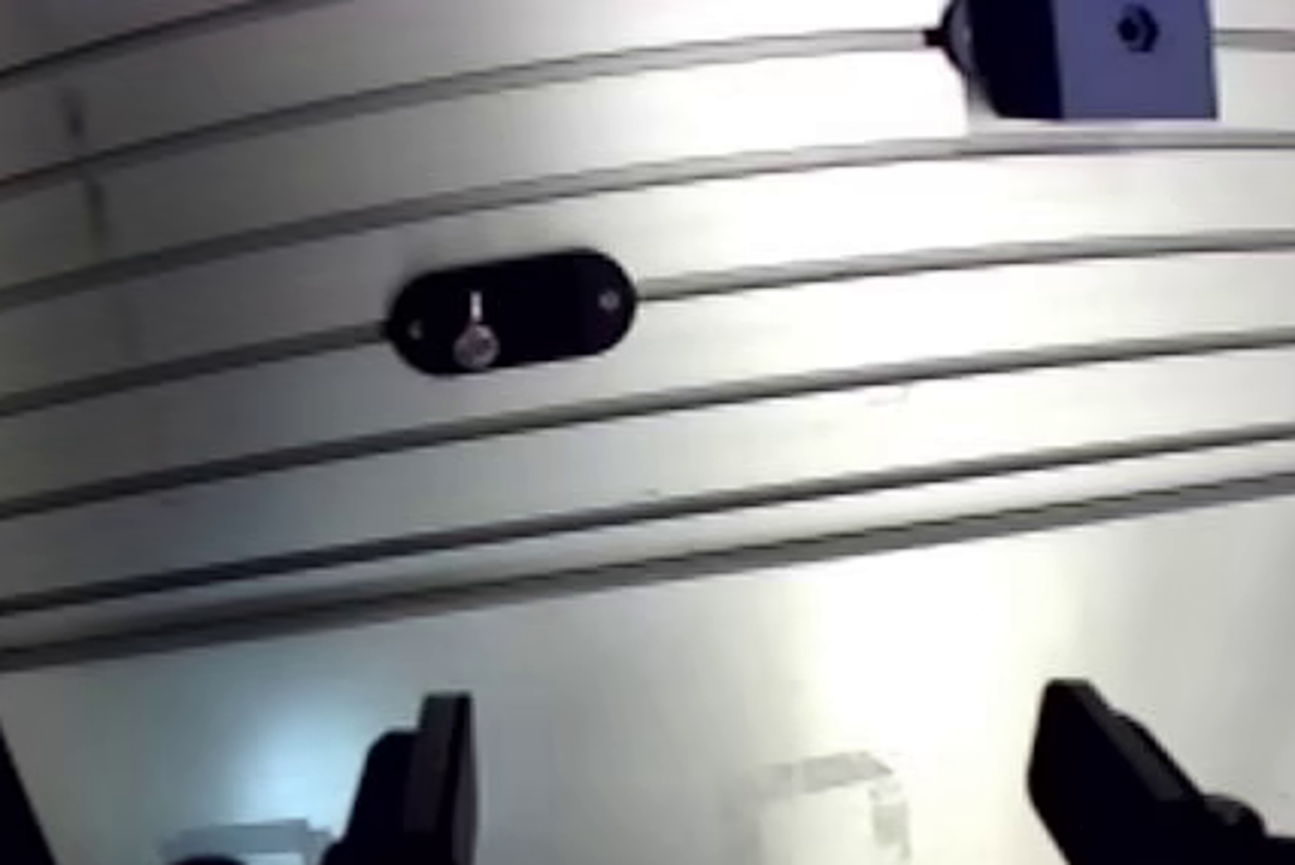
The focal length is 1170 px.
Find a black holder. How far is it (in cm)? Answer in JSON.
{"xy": [565, 301], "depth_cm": 47.4}
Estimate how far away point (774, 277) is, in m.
0.49
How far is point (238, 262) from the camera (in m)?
0.48
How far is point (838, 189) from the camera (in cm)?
47.1
